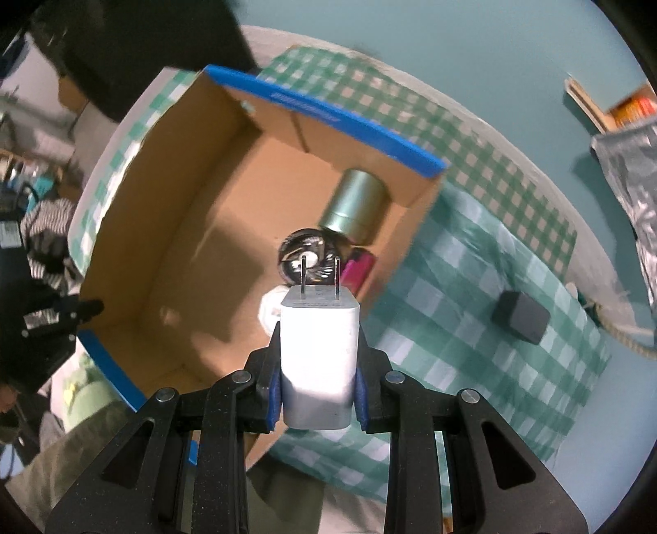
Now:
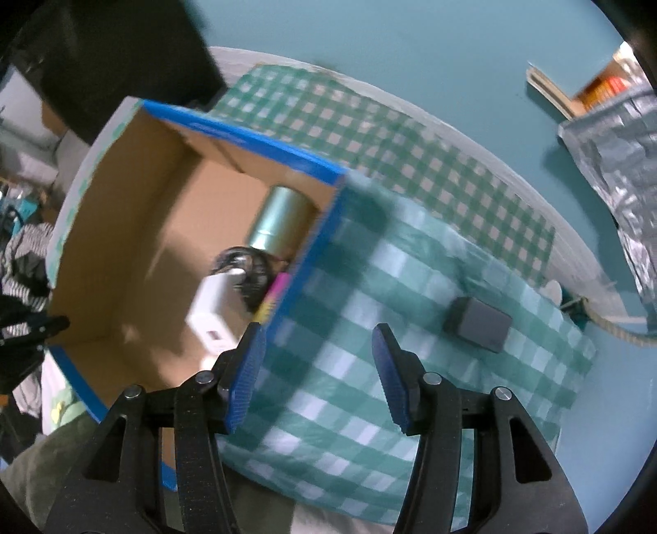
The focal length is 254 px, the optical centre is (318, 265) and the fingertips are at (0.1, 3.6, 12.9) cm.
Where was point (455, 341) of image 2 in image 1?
[500, 332]
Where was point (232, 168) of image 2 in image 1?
[298, 146]
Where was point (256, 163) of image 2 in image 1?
[338, 143]
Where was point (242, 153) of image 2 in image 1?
[327, 131]
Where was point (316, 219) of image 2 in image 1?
[392, 206]
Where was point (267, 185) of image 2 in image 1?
[340, 167]
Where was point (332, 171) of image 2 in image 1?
[431, 161]
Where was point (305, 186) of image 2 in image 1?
[387, 172]
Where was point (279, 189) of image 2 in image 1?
[356, 172]
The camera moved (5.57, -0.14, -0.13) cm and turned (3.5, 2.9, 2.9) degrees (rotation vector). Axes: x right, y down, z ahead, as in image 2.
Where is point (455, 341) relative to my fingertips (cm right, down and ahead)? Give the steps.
Same point in image 1: (500, 332)
Lens distortion: too large to triangulate
Depth ≈ 24.1 cm
Right of the camera ≈ 15.2 cm
Down from the camera ≈ 8.4 cm
Offset = (right, down, depth) - fingertips = (15.2, 8.4, 24.1) - (0.1, 3.6, 12.9) = (15.1, 4.8, 11.2) cm
Would the fingertips close on that exact spot? no
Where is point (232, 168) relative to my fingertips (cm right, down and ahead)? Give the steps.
Same point in image 1: (298, 146)
Lens distortion: too large to triangulate
Depth ≈ 26.4 cm
Right of the camera ≈ -9.8 cm
Down from the camera ≈ -11.1 cm
Offset = (right, down, depth) - fingertips = (-9.8, -11.1, 26.4) - (0.1, 3.6, 12.9) = (-9.9, -14.7, 13.5) cm
Would the fingertips close on that exact spot? no
